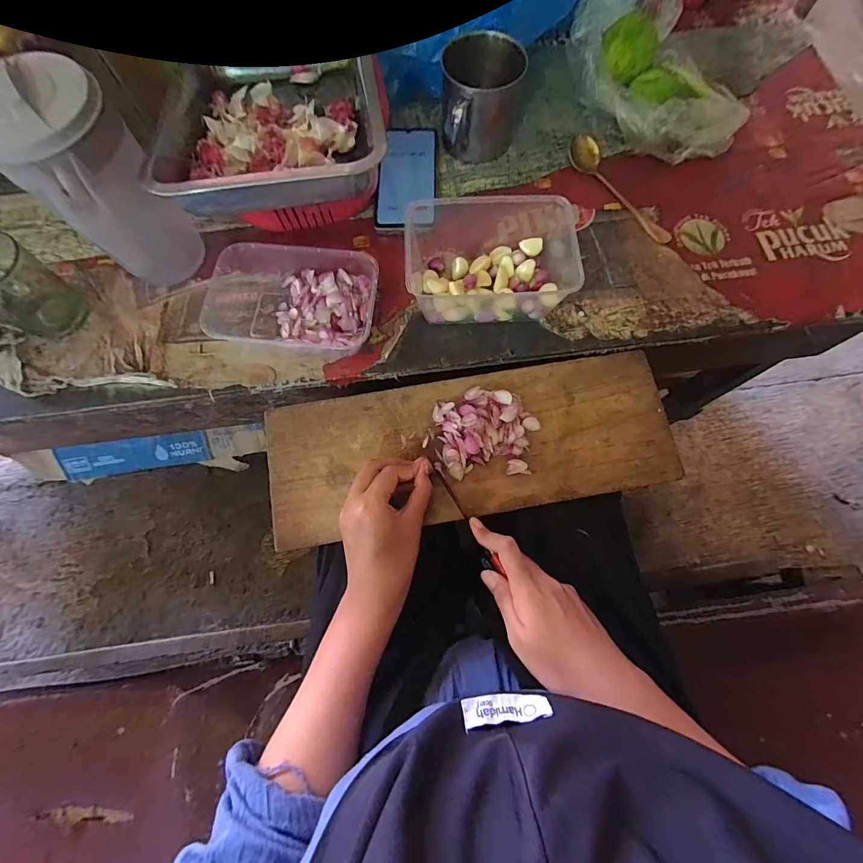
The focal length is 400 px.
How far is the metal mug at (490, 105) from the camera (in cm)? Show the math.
Edges: (482, 30), (482, 163)
Physical span parallel to the image plane: about 16.0 cm
Span in pixels = 163 - 30 = 133 px
Depth = focal length * physical span / span in pixels = 400 * 16.0 / 133 = 48.1 cm
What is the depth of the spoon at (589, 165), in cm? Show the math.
Edges: (574, 136), (661, 245)
Physical span parallel to the image plane: about 17.2 cm
Span in pixels = sqrt((661 - 574)^2 + (245 - 136)^2) = 139 px
Depth = focal length * physical span / span in pixels = 400 * 17.2 / 139 = 49.5 cm
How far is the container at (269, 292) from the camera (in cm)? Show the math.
Edges: (207, 288), (374, 305)
Physical span parallel to the image plane: about 18.4 cm
Span in pixels = sqrt((374 - 207)^2 + (305 - 288)^2) = 168 px
Depth = focal length * physical span / span in pixels = 400 * 18.4 / 168 = 43.8 cm
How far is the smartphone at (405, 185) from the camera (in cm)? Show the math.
Edges: (402, 130), (401, 229)
Physical span parallel to the image plane: about 12.5 cm
Span in pixels = sqrt((402 - 401)^2 + (229 - 130)^2) = 99 px
Depth = focal length * physical span / span in pixels = 400 * 12.5 / 99 = 50.5 cm
